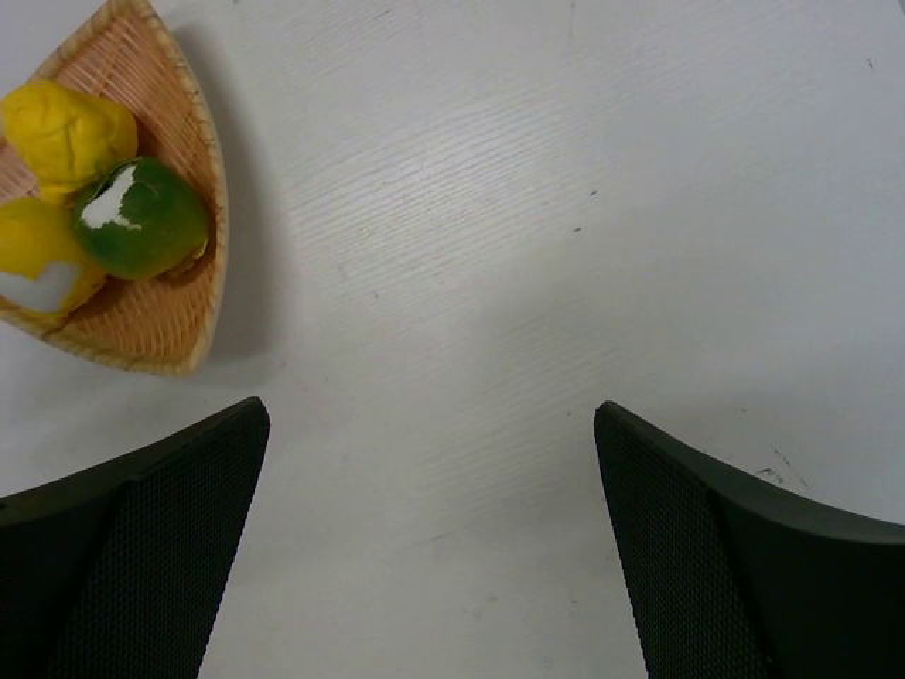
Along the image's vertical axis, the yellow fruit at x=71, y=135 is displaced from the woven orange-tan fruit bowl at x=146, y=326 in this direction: up.
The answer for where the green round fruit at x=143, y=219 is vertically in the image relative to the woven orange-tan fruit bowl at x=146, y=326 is up.
